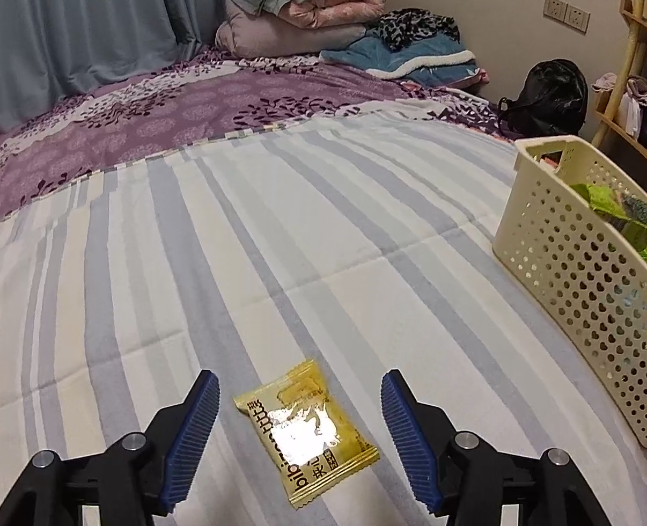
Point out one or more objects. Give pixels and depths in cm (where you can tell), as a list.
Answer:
- cream perforated basket (585, 275)
- yellow biscuit packet (306, 433): 16.4 cm
- striped bed sheet (139, 291): 23.0 cm
- black bag (548, 98): 70.0 cm

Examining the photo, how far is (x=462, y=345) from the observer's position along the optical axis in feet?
0.69

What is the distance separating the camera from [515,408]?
0.578 feet

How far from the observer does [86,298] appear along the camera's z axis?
0.22 metres

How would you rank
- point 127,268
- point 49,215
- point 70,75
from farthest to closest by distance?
1. point 70,75
2. point 49,215
3. point 127,268

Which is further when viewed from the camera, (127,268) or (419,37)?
(419,37)

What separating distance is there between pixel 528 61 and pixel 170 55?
1.37 meters

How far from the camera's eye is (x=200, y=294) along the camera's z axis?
0.23m

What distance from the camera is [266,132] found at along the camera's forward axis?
0.62 metres

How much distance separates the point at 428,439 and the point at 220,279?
0.20m

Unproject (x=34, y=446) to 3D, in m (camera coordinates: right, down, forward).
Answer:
(-0.193, 0.119, 0.130)

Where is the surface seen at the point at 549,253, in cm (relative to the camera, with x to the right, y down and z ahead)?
(17.9, -1.2, 21.7)

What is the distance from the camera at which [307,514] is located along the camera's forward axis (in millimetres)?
134

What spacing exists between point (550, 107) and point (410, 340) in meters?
0.91

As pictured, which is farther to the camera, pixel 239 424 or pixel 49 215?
pixel 49 215

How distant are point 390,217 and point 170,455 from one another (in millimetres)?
275

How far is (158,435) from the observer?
0.230 feet

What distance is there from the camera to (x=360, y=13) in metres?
1.04
